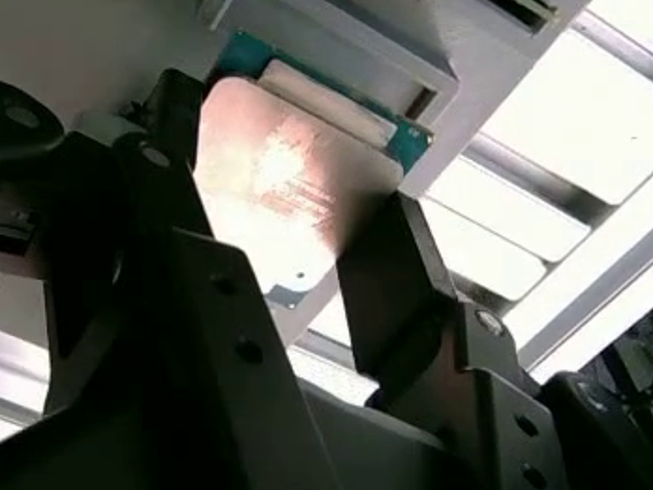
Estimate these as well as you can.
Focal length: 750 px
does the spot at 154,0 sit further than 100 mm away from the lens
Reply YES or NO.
YES
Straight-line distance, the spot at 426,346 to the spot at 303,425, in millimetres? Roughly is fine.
roughly 56 mm
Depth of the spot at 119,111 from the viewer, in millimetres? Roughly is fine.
roughly 174 mm
